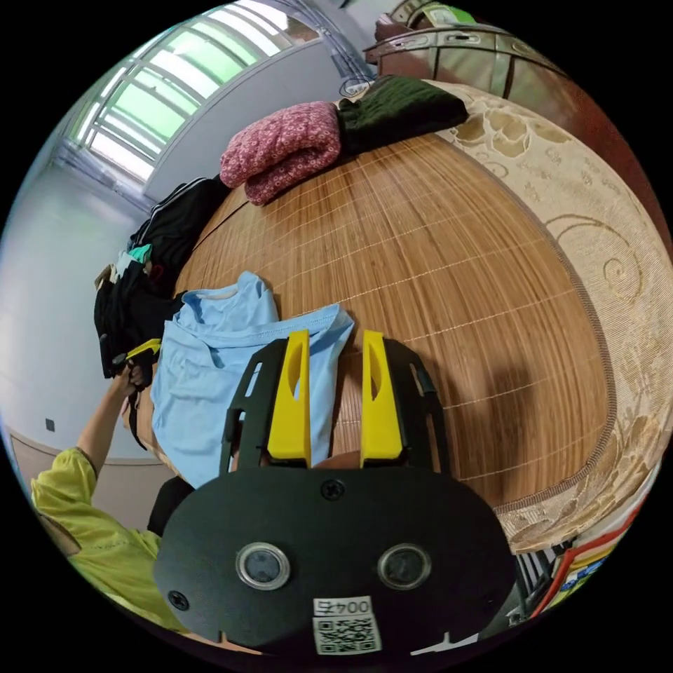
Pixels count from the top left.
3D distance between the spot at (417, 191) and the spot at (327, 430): 0.355 m.
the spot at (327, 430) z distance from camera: 0.193 m.
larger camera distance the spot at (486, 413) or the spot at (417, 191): The spot at (417, 191).
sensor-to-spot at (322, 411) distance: 0.194 m.
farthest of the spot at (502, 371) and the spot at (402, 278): The spot at (402, 278).
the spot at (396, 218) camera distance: 0.239 m.
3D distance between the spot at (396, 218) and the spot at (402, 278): 0.107 m.
